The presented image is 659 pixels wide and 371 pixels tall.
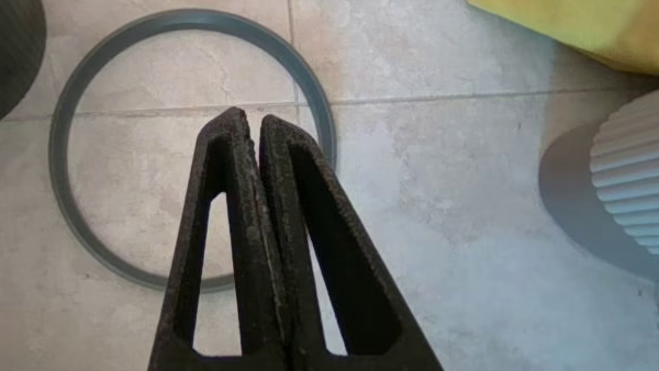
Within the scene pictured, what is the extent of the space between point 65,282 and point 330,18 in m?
0.338

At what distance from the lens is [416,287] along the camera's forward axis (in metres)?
0.641

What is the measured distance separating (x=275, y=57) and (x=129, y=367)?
0.304m

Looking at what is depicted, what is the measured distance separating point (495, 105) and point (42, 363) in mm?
463

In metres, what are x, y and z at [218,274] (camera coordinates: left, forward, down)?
(0.099, 0.612, 0.078)

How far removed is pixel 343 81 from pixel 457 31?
0.115 meters

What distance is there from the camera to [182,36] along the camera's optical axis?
2.065 feet

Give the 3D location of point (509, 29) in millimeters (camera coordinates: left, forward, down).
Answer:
(-159, 675, -143)

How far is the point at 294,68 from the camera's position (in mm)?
635

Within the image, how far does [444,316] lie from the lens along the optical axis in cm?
64.2

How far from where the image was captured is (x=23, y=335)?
0.581m

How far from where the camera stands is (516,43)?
2.215 feet

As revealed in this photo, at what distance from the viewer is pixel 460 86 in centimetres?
66.4

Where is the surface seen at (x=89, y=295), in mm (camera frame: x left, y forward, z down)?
(211, 594, 97)

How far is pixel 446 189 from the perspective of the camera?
0.653m

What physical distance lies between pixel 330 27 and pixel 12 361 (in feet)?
1.348

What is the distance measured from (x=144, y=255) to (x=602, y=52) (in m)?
0.410

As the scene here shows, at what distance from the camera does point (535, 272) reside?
658mm
